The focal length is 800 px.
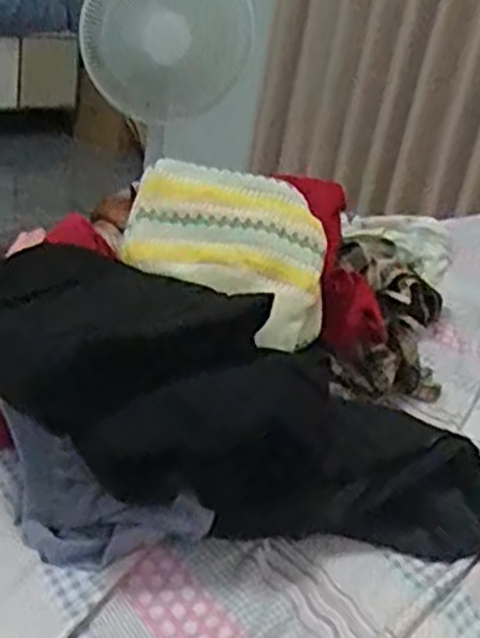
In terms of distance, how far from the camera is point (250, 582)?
599mm

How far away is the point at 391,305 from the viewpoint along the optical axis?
32.41 inches

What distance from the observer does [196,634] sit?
54.6cm

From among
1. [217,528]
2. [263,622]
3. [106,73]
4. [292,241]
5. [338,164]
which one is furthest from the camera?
[338,164]

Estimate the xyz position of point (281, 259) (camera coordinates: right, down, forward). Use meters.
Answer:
(0.038, -0.055, 0.750)

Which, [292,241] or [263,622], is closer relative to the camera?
[263,622]

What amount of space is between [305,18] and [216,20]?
0.890m

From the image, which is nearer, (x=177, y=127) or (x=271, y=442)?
(x=271, y=442)

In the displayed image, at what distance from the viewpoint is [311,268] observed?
2.456 feet

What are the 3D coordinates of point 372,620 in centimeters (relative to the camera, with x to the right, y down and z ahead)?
(9.5, 21.7, 58.5)

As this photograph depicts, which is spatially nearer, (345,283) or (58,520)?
(58,520)

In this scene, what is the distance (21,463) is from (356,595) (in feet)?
0.937

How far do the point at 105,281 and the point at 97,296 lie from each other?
1.29 inches

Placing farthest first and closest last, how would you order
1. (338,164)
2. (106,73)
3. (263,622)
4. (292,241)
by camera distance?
(338,164) > (106,73) > (292,241) > (263,622)

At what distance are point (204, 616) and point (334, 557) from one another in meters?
0.130

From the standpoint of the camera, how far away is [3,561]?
0.572 m

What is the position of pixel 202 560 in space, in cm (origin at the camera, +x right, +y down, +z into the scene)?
(-2.9, 18.5, 61.2)

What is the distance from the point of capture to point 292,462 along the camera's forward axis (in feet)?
2.046

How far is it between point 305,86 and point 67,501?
6.779 feet

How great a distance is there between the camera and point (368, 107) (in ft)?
7.534

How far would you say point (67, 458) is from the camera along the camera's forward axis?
61.8 centimetres

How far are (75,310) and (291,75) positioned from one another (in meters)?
1.995

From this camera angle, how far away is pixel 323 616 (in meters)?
0.583
